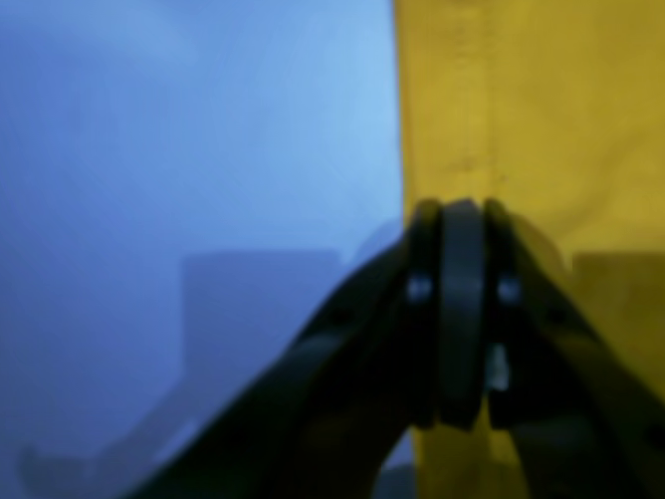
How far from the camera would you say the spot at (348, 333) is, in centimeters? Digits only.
8.3
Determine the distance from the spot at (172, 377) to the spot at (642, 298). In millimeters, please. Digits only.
139
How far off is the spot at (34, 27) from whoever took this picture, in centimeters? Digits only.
18.7
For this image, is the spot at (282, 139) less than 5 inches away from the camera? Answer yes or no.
No.
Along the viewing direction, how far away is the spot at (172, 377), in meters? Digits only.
0.179
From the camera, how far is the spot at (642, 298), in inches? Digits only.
4.8
